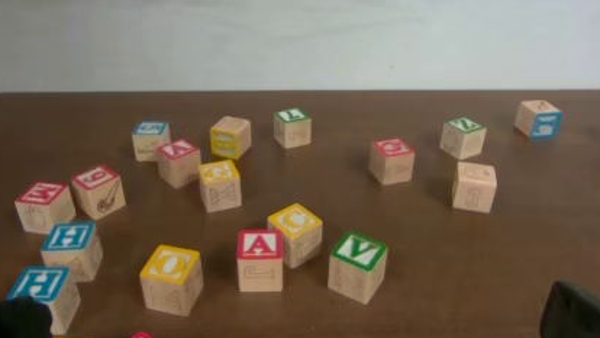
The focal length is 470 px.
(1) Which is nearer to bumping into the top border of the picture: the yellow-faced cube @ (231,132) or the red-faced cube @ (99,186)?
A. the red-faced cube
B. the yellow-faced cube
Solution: B.
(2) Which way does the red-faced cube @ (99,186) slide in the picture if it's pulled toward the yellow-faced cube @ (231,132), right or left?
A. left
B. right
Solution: B.
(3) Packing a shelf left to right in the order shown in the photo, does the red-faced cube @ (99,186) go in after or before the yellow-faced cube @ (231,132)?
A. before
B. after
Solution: A.
